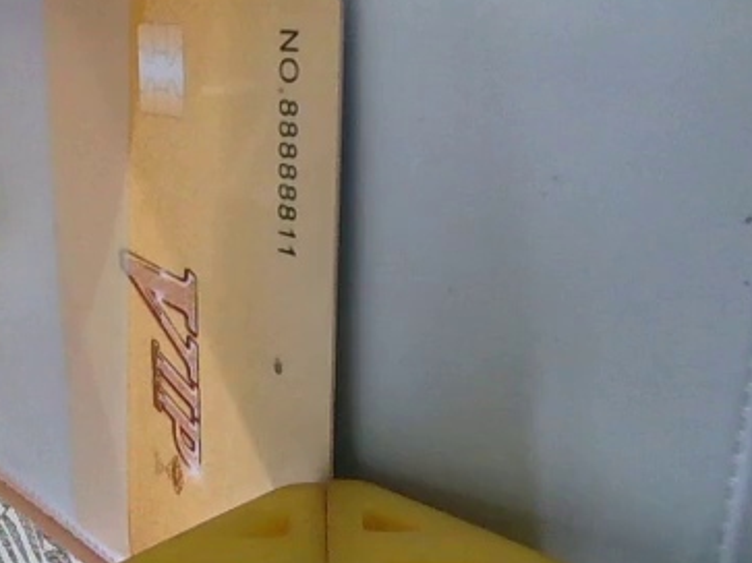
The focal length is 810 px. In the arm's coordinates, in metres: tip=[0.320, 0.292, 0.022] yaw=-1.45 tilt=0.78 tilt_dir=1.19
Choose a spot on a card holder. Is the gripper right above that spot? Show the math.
Card holder: at (579, 239)
Going straight down, the gripper lands at: (367, 500)
Offset right in the image: about 0.026 m
Offset up in the image: about 0.034 m
Image right, in the arm's axes = (cos(yaw), sin(yaw)) = (cos(-1.45), sin(-1.45)) = (0.121, -0.993)
Image up, in the arm's axes = (-sin(yaw), cos(yaw)) = (0.993, 0.121)
Move = offset right * image right + offset up * image up = 0.026 * (0.121, -0.993) + 0.034 * (0.993, 0.121) = (0.037, -0.022) m
Goal = tip + move = (0.320, 0.292) + (0.037, -0.022) = (0.357, 0.270) m
Distance to move = sqrt(0.037^2 + (-0.022)^2) = 0.043 m
Lined up (within 0.02 m)? 0.043 >= 0.02, so no
